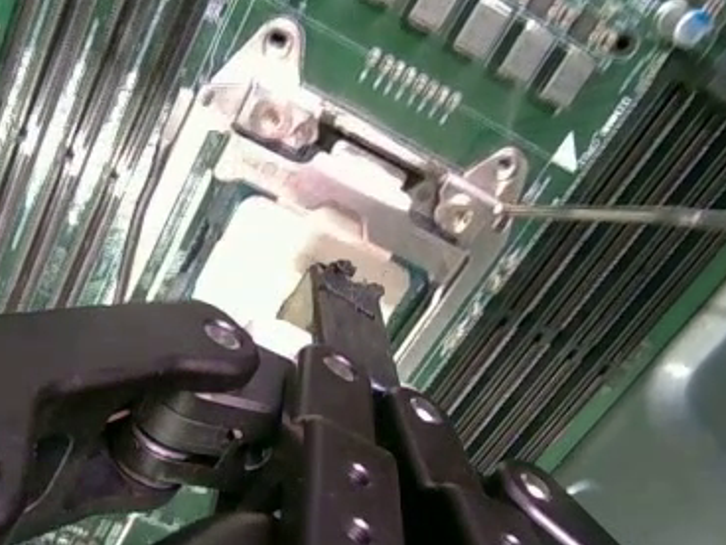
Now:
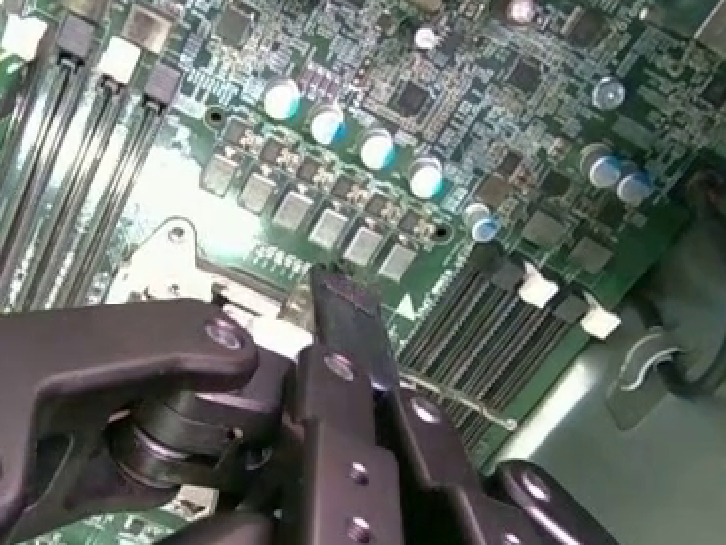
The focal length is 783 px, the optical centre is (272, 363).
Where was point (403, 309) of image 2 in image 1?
[562, 154]
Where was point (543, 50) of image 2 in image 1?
out of view
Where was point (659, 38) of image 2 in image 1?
out of view
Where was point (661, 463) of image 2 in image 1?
out of view
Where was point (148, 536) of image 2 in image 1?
hidden
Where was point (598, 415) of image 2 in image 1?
out of view
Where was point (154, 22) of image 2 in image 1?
out of view
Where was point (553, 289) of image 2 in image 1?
out of view
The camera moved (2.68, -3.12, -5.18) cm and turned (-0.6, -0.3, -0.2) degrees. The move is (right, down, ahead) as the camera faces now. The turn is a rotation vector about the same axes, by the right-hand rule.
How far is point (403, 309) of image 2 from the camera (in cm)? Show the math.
Match in image 1: (562, 154)
Lens distortion: small
Without the rotation = (562, 154) rotated by (0.6, 0.3, 0.2) degrees = (568, 146)
Parallax in x = 568 - 403 = 165 px
Pixels from centre = 568 - 272 = 296 px
Depth = (focal length * move right - pixels from centre * move ahead) / parallax = (783 * 2.68 - 296 * (-5.18)) / 165 = (2098.44 - (-1533.28)) / 165 = 3631.72 / 165 = 22.0 cm
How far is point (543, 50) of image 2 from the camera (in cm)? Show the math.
Match in image 1: out of view, so can't triangulate
Depth by eye ≈ 18.2 cm
